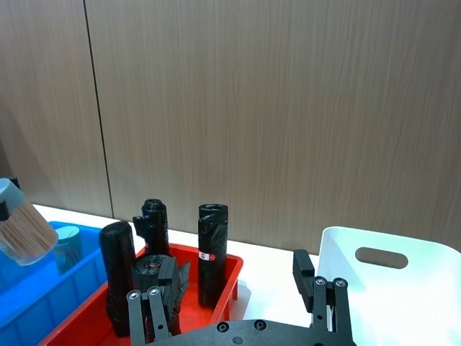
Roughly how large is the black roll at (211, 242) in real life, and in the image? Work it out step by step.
True size ≈ 15.9 cm
Edges: (209, 305), (213, 204)
Size in pixels = sqrt((213 - 209)^2 + (305 - 204)^2) = 101 px
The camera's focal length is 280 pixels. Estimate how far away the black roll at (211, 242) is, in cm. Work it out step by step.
Depth = focal length * true size / size in pixels = 280 * 15.9 / 101 = 44.1 cm
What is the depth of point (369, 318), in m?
0.439
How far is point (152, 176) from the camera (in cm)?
66.9
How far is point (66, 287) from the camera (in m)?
0.420
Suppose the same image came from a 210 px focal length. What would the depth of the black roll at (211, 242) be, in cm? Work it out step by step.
Depth = focal length * true size / size in pixels = 210 * 15.9 / 101 = 33.1 cm
